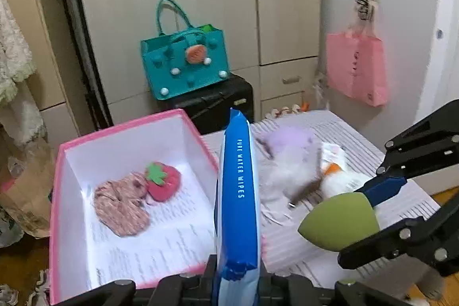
If this photo were converted to a disparity image with closer points shown lighter, which would be darker, the blue wet wipes pack or the red strawberry plush? Answer in JSON.
=> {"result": "the red strawberry plush"}
Compared with the pink bag at pixel (x=355, y=55), is the red strawberry plush the object that calls for a narrower grip from the robot hand? Answer in JSON.
=> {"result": "yes"}
In the camera view, does sliding the blue wet wipes pack away from the red strawberry plush mean moving it left or right? Answer in JSON.
=> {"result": "right"}
Which statement about distance from the camera is true: the blue wet wipes pack is nearer or the red strawberry plush is nearer? Answer in JSON.
=> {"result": "the blue wet wipes pack is nearer"}
For a grab at the centre of this view, which way would the grab be too far relative to the pink bag at pixel (x=355, y=55), left or right? Answer in JSON.
=> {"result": "left"}
In the image, which direction should the red strawberry plush be nudged to increase its distance from the blue wet wipes pack, right or left? Answer in JSON.
=> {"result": "left"}
